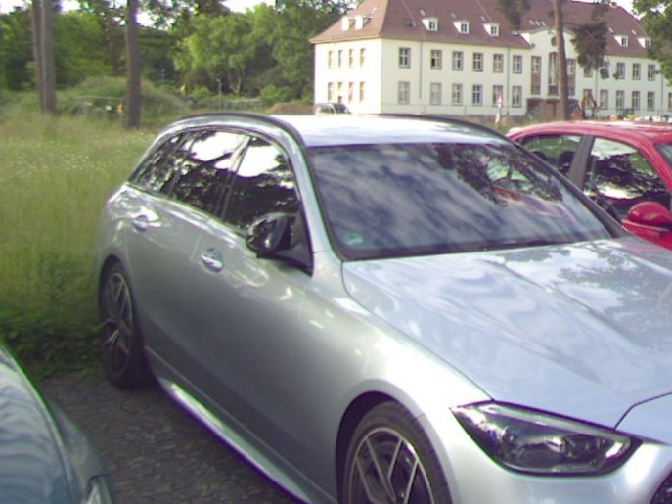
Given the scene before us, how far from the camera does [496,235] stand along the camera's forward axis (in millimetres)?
3947

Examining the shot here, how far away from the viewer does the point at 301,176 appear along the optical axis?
13.3 ft

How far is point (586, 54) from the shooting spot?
54.9 metres

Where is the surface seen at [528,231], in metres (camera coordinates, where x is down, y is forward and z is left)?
(-0.07, 3.95, -0.78)

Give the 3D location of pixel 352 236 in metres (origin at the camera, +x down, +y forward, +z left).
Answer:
(-0.06, 3.85, -0.07)

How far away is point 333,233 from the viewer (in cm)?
368

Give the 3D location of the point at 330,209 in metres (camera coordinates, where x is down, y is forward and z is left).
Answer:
(-0.15, 3.80, 0.01)

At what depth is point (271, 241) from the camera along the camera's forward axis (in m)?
3.84

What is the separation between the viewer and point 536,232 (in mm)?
3992

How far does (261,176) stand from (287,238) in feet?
3.38

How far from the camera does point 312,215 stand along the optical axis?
388cm

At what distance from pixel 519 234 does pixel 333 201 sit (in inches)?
29.8

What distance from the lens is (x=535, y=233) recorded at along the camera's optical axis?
12.9 feet

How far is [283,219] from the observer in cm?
386
